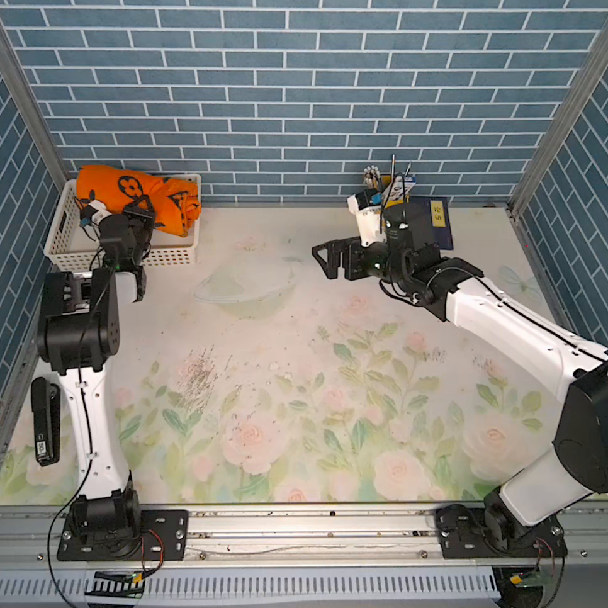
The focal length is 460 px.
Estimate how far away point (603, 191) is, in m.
0.94
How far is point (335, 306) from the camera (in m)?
1.04
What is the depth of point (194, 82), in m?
0.99
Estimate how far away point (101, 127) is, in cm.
108.2
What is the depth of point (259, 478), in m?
0.81
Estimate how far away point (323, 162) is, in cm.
116.2
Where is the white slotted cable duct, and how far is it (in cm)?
(236, 586), 71.0 cm
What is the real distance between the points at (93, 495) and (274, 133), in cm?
79.6
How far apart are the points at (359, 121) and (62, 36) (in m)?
0.64
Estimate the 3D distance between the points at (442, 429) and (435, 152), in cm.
64.6
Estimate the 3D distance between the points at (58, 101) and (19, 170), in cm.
17.6
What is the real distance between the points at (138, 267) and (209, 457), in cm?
37.6
